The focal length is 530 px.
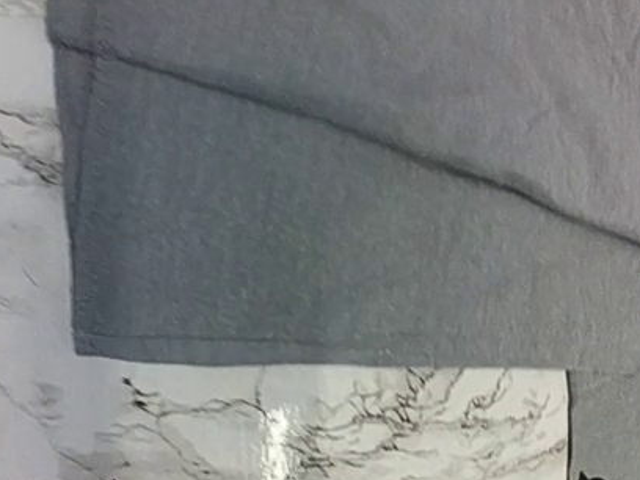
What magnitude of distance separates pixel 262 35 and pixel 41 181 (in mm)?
108

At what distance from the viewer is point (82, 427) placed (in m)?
0.188

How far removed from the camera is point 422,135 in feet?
0.746

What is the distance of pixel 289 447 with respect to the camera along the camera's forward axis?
20.8 centimetres

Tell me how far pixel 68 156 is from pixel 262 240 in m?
0.085

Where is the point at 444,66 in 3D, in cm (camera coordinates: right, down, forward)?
(5.7, -8.1, 23.2)

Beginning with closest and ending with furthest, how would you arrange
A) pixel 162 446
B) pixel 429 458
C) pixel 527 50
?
pixel 162 446 < pixel 429 458 < pixel 527 50

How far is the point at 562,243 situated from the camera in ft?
0.803

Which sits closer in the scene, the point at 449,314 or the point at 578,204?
the point at 449,314

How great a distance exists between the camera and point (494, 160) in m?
0.236

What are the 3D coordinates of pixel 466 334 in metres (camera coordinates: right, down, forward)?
(0.066, 0.043, 0.229)

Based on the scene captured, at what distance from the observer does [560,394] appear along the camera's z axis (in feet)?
0.795

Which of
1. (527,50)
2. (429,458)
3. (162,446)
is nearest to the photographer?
(162,446)

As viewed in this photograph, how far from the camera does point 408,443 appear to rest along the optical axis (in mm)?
221

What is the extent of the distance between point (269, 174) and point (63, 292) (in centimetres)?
9.4

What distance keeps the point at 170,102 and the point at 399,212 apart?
105mm

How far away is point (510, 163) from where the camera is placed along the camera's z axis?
0.783 ft

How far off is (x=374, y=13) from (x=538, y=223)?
12.6 cm

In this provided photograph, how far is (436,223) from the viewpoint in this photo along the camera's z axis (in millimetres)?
228

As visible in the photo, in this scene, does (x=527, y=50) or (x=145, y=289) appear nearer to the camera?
(x=145, y=289)

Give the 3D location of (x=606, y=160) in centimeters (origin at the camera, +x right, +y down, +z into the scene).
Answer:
(15.4, -4.3, 25.5)

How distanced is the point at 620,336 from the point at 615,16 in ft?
0.620

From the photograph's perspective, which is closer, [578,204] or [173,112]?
[173,112]
